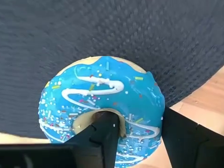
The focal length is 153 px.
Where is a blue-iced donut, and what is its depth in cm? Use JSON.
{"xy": [101, 103], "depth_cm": 8.0}
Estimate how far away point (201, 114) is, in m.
0.122
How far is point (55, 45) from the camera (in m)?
0.095
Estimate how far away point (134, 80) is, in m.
0.079
